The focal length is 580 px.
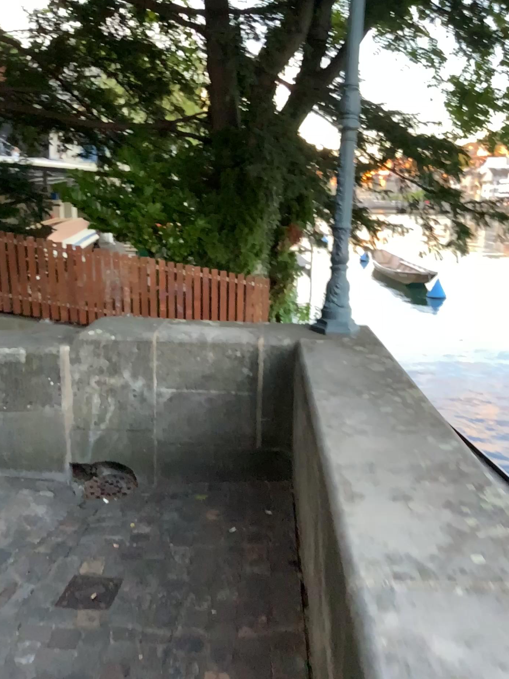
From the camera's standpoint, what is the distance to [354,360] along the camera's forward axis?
2.59 m

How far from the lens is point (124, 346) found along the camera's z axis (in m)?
3.03

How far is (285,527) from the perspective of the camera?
2.67m

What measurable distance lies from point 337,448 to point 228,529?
1.16 meters

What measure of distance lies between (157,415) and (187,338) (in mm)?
442

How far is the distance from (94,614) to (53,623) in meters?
0.14

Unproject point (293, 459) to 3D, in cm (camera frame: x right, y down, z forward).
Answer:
(18, 54, 265)

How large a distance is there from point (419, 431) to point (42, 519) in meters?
1.83

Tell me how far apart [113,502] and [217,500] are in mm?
516

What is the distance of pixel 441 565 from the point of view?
116 centimetres

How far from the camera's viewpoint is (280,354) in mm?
2946

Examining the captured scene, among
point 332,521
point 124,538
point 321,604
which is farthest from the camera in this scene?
point 124,538

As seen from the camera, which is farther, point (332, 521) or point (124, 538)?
point (124, 538)

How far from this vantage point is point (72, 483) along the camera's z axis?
3064mm

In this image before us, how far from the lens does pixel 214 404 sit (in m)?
3.06

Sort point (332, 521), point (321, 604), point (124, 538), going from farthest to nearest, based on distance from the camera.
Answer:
point (124, 538) > point (321, 604) > point (332, 521)

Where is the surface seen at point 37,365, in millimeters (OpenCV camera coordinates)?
(-1141, 139, 3051)

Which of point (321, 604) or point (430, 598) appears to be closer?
point (430, 598)

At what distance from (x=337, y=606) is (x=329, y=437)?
2.11 ft

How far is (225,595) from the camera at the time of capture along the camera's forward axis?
2.19 meters

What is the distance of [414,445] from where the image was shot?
5.61 ft

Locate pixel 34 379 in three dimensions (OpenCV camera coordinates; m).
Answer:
(-1.16, 0.21, 3.06)
